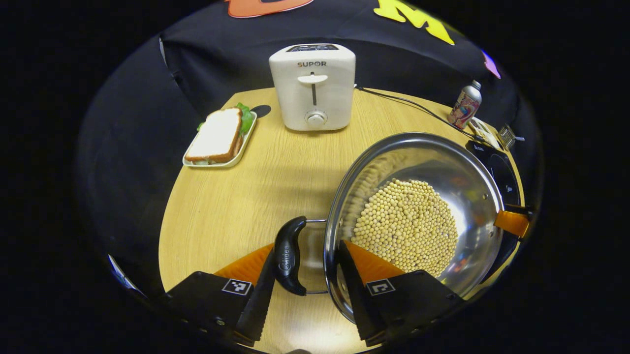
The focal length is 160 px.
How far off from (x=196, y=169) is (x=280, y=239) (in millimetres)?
230

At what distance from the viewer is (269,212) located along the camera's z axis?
18.8 cm

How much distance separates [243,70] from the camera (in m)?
0.332

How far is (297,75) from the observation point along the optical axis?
0.505 feet

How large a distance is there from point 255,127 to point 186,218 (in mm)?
223

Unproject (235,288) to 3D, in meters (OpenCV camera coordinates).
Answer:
(-0.043, 0.067, 0.057)

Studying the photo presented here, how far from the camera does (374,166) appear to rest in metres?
0.159

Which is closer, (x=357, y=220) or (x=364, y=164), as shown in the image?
(x=364, y=164)

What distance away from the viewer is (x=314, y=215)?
184 millimetres

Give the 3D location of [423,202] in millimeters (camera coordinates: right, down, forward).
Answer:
(151, 36, 178)

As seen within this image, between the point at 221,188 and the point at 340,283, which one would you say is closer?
the point at 340,283

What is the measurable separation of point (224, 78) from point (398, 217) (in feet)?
1.989

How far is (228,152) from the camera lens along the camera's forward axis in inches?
8.06

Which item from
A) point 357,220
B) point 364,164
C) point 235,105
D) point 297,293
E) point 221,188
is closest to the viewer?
point 297,293

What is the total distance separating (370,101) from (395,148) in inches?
9.18

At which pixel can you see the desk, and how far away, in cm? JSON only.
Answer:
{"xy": [236, 196], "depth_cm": 20.0}

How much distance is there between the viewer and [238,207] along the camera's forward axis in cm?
19.2

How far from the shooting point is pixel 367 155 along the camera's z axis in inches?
5.64
